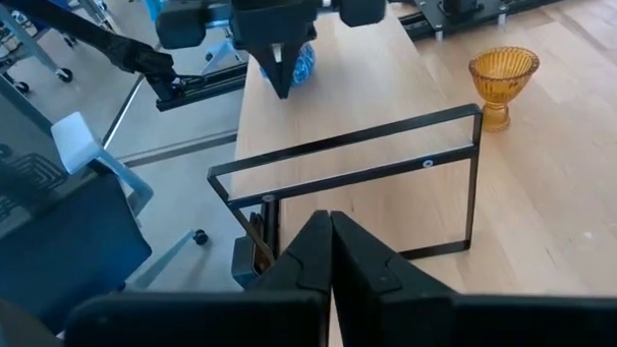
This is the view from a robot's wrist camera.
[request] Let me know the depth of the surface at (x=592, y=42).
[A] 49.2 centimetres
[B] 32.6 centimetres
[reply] [A] 49.2 centimetres
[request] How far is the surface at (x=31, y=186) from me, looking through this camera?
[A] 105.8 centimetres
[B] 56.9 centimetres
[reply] [A] 105.8 centimetres
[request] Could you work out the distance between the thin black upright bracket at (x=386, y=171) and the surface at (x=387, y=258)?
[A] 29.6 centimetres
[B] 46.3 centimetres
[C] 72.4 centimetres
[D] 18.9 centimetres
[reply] [D] 18.9 centimetres
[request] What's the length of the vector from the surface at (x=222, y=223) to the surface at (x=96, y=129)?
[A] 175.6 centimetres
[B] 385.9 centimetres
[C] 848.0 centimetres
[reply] [A] 175.6 centimetres
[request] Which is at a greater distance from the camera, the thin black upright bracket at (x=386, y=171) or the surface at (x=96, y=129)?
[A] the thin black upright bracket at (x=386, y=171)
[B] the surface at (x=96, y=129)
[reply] [B] the surface at (x=96, y=129)
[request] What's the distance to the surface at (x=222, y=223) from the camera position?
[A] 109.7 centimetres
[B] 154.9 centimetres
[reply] [B] 154.9 centimetres
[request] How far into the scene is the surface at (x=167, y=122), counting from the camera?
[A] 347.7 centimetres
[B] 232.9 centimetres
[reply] [B] 232.9 centimetres
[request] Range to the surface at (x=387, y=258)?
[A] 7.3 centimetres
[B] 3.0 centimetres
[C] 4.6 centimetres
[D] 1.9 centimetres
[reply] [A] 7.3 centimetres
